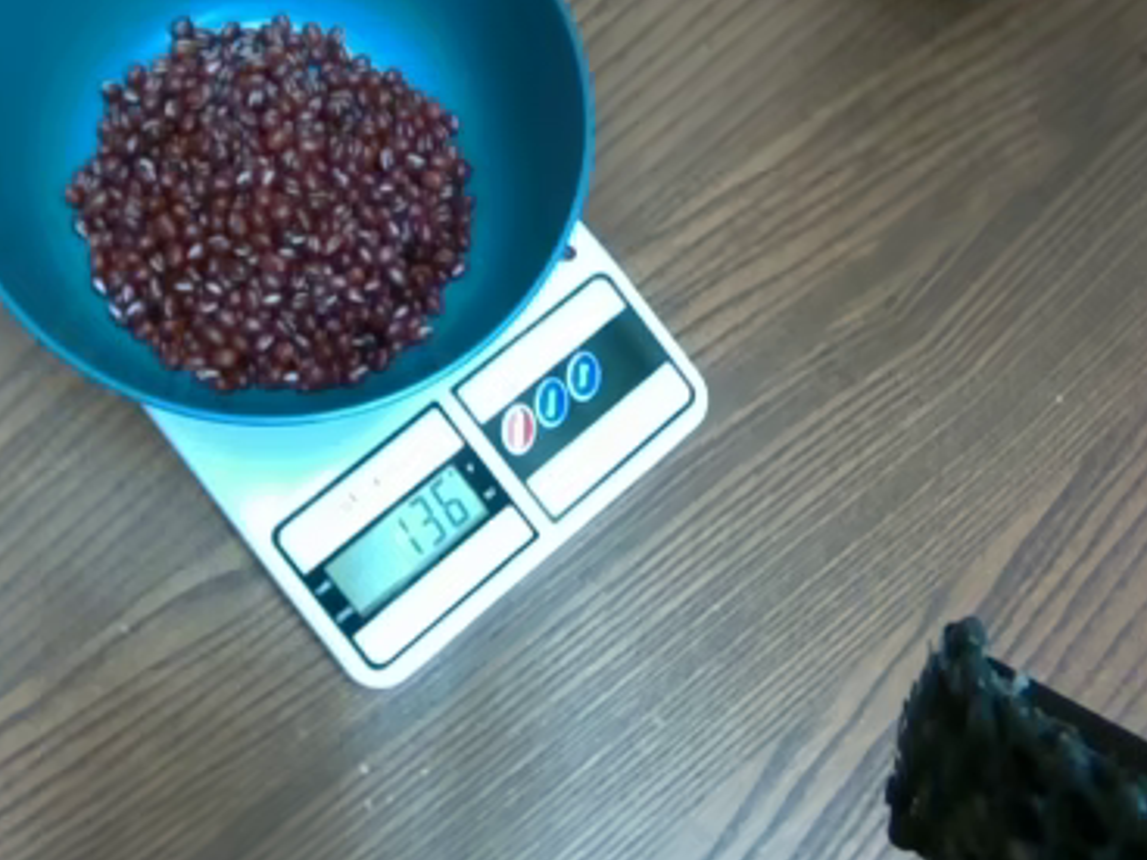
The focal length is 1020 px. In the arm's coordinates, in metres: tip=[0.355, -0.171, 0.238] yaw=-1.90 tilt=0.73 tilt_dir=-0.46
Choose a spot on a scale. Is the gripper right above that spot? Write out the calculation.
Scale: at (472, 475)
Going straight down, the gripper lands at: (356, 635)
Error right in the picture ≈ 0.036 m
Error up in the picture ≈ 0.050 m
Picture right, in the arm's axes = (cos(yaw), sin(yaw)) = (cos(-1.90), sin(-1.90)) = (-0.323, -0.946)
Picture up, in the arm's axes = (-sin(yaw), cos(yaw)) = (0.946, -0.323)
Move = error right · picture right + error up · picture up = 0.036 · (-0.323, -0.946) + 0.050 · (0.946, -0.323) = (0.036, -0.050) m
Goal = tip + move = (0.355, -0.171) + (0.036, -0.050) = (0.391, -0.221) m
Distance to move = √(0.036² + (-0.050)²) = 0.062 m
Lined up (within 0.02 m)? 0.062 ≥ 0.02, so no
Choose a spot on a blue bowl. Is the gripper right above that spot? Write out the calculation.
Blue bowl: at (503, 54)
Going straight down, the gripper lands at: (356, 635)
Error right in the picture ≈ 0.036 m
Error up in the picture ≈ 0.169 m
Picture right, in the arm's axes = (cos(yaw), sin(yaw)) = (cos(-1.90), sin(-1.90)) = (-0.323, -0.946)
Picture up, in the arm's axes = (-sin(yaw), cos(yaw)) = (0.946, -0.323)
Move = error right · picture right + error up · picture up = 0.036 · (-0.323, -0.946) + 0.169 · (0.946, -0.323) = (0.148, -0.089) m
Goal = tip + move = (0.355, -0.171) + (0.148, -0.089) = (0.503, -0.260) m
Distance to move = √(0.148² + (-0.089)²) = 0.173 m
Lined up (within 0.02 m)? 0.173 ≥ 0.02, so no
